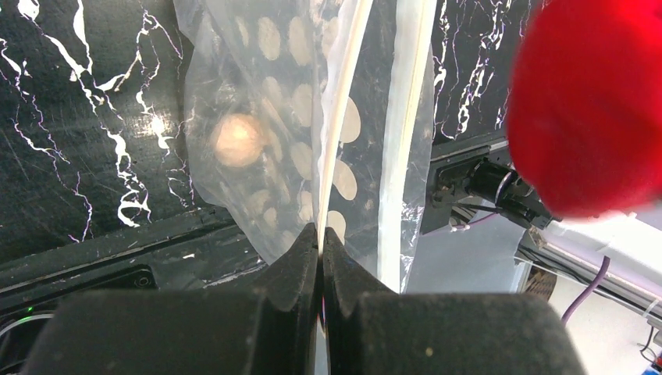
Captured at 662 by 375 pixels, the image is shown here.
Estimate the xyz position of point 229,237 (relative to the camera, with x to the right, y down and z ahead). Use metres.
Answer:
(-0.106, 0.052, 0.374)

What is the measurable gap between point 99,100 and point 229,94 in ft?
0.33

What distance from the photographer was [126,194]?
299mm

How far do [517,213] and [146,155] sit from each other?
48.0 centimetres

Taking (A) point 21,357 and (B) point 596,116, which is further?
(A) point 21,357

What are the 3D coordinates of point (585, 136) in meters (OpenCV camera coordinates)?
(0.093, -0.019, 0.119)

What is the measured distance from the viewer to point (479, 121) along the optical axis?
53.3 centimetres

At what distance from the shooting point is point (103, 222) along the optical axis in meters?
0.30

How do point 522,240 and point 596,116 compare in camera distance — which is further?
point 522,240

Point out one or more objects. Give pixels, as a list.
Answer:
- zipper (342,94)

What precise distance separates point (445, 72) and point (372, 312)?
1.572 feet

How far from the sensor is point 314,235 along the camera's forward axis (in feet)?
0.42

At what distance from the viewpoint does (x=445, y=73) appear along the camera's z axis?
0.45 metres

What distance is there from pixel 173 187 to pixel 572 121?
307 millimetres

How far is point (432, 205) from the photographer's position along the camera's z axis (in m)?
0.54

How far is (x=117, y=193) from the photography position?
0.967ft

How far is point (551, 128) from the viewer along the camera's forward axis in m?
0.13

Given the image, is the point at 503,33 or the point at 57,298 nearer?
the point at 57,298
